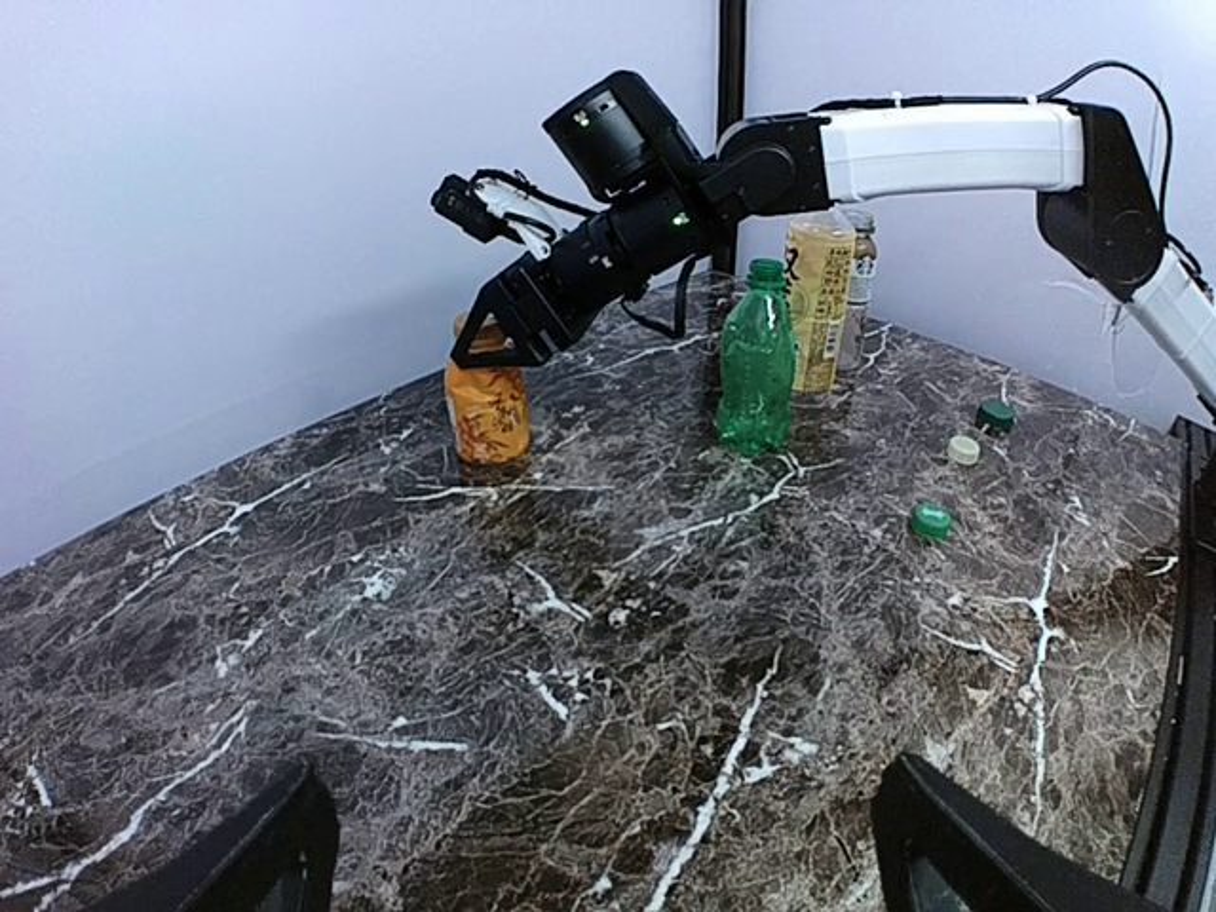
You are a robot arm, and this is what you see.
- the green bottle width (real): 58 millimetres
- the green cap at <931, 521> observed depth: 432 millimetres
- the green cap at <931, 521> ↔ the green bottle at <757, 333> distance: 192 millimetres
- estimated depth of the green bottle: 473 millimetres
